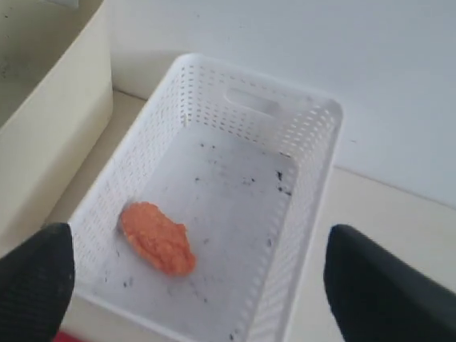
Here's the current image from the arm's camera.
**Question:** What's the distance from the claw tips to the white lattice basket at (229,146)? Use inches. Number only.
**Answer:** 11

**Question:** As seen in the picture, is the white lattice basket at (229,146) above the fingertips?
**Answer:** yes

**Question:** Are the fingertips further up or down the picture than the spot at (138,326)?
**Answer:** up

